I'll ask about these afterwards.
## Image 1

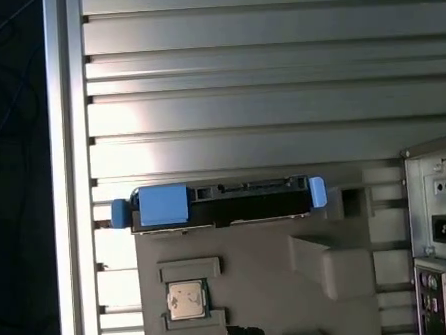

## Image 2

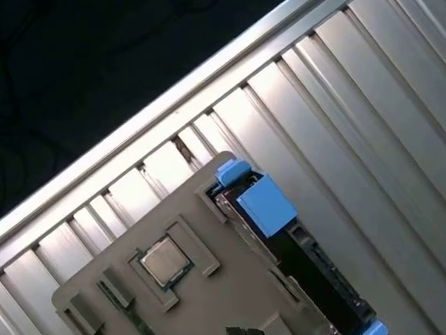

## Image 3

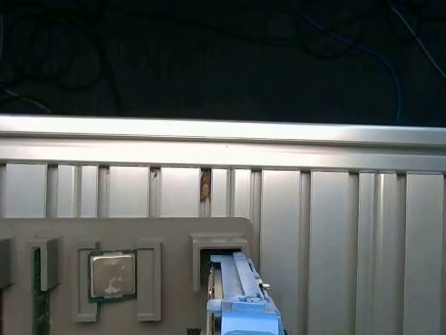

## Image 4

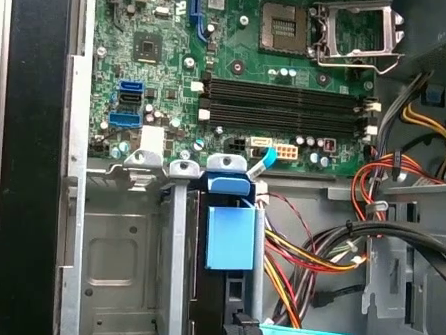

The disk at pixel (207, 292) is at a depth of sixteen centimetres.
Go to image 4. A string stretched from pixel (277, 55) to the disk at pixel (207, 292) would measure twenty-three centimetres.
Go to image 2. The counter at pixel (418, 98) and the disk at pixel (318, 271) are twenty-five centimetres apart.
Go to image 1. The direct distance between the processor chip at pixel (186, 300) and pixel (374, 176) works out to twenty-one centimetres.
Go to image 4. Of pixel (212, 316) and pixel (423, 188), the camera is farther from pixel (423, 188).
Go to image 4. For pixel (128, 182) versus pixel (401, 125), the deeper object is pixel (401, 125).
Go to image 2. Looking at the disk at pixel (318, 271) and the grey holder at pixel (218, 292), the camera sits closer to the disk.
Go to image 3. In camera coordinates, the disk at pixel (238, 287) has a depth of seventeen centimetres.
